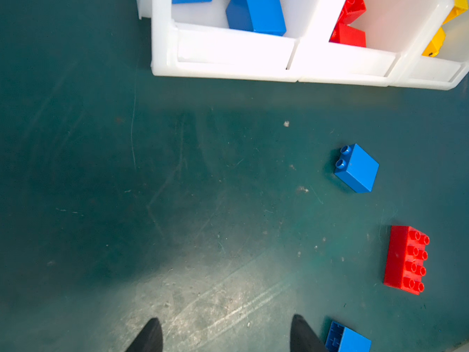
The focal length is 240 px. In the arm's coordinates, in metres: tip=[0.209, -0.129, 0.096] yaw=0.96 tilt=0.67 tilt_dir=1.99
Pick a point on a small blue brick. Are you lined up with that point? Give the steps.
Small blue brick: at (347, 344)
Spot straight below the gripper: (177, 266)
Gap right in the image ≈ 0.156 m
Gap up in the image ≈ -0.078 m
Image right, in the arm's axes = (cos(yaw), sin(yaw)) = (cos(0.96), sin(0.96)) = (0.574, 0.819)
Image up, in the arm's axes = (-sin(yaw), cos(yaw)) = (-0.819, 0.574)
Move = gap right × image right + gap up × image up = 0.156 × (0.574, 0.819) + (-0.078) × (-0.819, 0.574) = (0.153, 0.083) m
New position = tip + move = (0.209, -0.129) + (0.153, 0.083) = (0.362, -0.046) m
Length of the move = √(0.153² + 0.083²) = 0.174 m
Lined up (within 0.02 m)? 0.174 ≥ 0.02, so no
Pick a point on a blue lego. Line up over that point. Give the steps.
Blue lego: at (254, 8)
Spot straight below the gripper: (177, 266)
Gap right in the image ≈ 0.048 m
Gap up in the image ≈ 0.179 m
Image right, in the arm's axes = (cos(yaw), sin(yaw)) = (cos(0.96), sin(0.96)) = (0.574, 0.819)
Image up, in the arm's axes = (-sin(yaw), cos(yaw)) = (-0.819, 0.574)
Move = gap right × image right + gap up × image up = 0.048 × (0.574, 0.819) + 0.179 × (-0.819, 0.574) = (-0.119, 0.142) m
New position = tip + move = (0.209, -0.129) + (-0.119, 0.142) = (0.090, 0.013) m
Length of the move = √((-0.119)² + 0.142²) = 0.185 m
Lined up already (within 0.02 m)? 0.185 ≥ 0.02, so no
